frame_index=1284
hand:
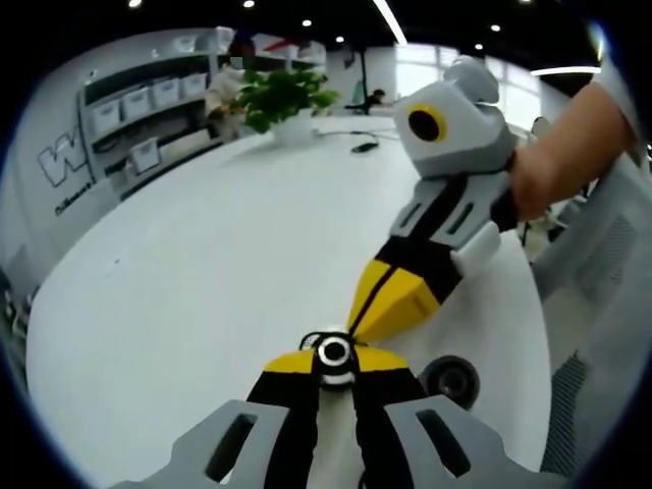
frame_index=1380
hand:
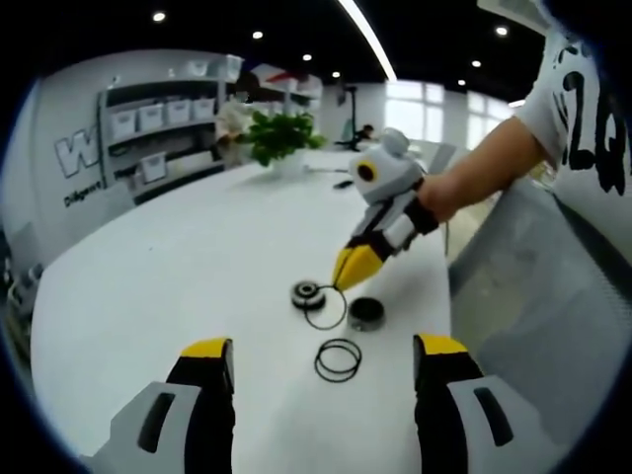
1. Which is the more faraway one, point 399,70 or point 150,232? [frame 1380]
point 399,70
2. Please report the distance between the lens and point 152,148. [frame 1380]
172.5 cm
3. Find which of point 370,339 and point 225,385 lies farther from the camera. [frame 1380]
point 370,339
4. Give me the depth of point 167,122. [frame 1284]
161.9 cm
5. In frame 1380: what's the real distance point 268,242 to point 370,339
27.0 cm
